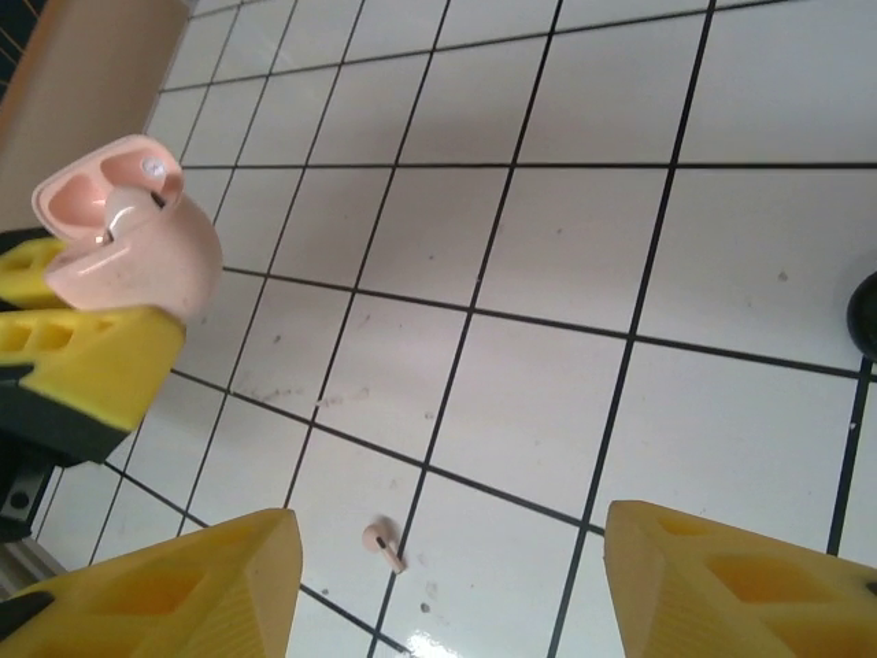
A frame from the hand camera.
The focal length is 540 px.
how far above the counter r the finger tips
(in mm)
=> 200
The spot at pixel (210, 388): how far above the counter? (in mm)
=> 0
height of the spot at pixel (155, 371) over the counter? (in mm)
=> 194
